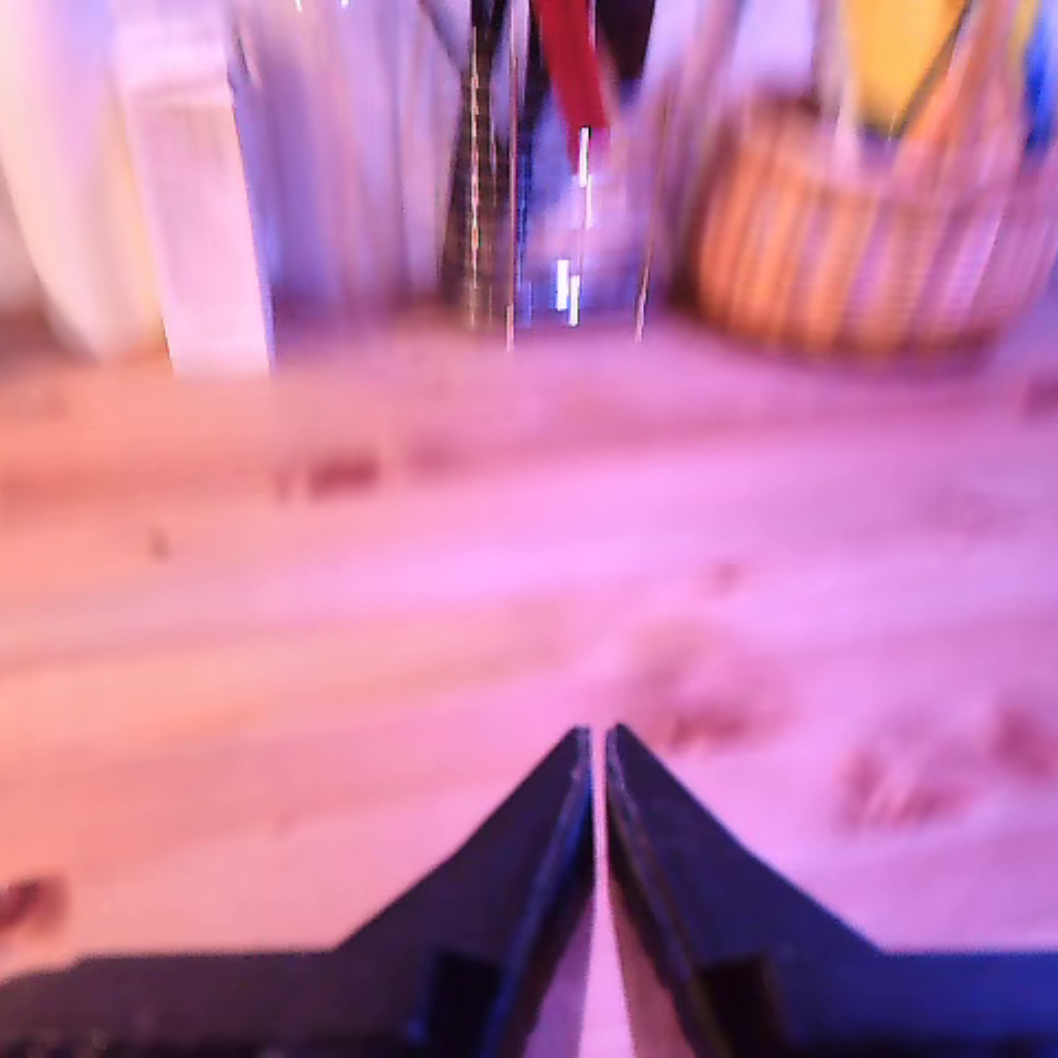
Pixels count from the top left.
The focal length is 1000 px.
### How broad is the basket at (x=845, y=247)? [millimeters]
120 mm

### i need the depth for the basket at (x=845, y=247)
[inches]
21.6 in

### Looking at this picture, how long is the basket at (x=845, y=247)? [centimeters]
20.4 cm

